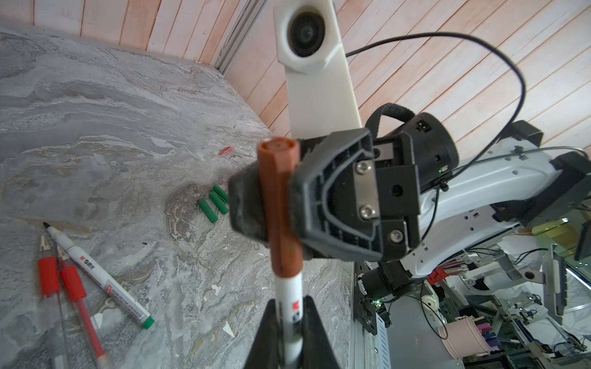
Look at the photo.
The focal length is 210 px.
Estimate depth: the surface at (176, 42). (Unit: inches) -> 21.3
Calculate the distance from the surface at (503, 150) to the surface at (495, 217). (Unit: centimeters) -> 11.2
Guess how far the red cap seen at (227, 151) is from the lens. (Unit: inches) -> 18.0
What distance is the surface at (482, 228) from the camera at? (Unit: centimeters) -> 34.7
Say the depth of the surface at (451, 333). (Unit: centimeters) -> 67.1
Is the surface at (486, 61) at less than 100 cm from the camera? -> Yes
